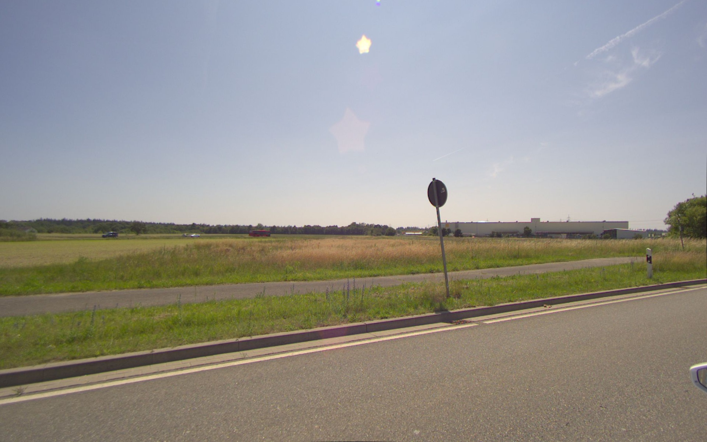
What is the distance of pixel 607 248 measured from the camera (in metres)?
29.9

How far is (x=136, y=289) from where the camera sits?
29.1ft

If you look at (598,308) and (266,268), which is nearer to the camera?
(598,308)

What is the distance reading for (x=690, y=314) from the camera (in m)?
6.85

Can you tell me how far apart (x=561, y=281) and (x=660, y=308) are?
9.24 feet

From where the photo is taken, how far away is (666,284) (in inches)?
441

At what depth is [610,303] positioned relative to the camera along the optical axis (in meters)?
7.86

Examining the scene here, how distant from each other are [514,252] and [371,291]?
1654 cm

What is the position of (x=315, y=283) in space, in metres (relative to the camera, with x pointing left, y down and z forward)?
(1.15, 1.64, 10.30)

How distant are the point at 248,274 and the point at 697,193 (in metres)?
47.6

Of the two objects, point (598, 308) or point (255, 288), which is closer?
point (598, 308)

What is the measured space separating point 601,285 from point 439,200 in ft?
18.7

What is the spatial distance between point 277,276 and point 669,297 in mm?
10470

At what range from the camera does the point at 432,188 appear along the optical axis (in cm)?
808

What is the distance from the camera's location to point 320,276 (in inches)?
474

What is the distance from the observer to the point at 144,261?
43.9ft

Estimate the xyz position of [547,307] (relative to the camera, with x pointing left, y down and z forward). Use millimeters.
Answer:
(-3915, 1647, 7411)

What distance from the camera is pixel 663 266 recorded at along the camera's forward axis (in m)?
15.0

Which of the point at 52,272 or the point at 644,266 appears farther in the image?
the point at 644,266

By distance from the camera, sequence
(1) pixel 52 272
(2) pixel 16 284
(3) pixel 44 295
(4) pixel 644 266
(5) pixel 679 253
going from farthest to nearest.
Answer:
(5) pixel 679 253 > (4) pixel 644 266 > (1) pixel 52 272 > (2) pixel 16 284 > (3) pixel 44 295

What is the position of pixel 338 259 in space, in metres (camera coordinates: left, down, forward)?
(0.72, 1.43, 14.99)

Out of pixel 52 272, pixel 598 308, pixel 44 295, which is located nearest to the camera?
pixel 598 308

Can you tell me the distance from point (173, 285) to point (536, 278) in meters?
9.91
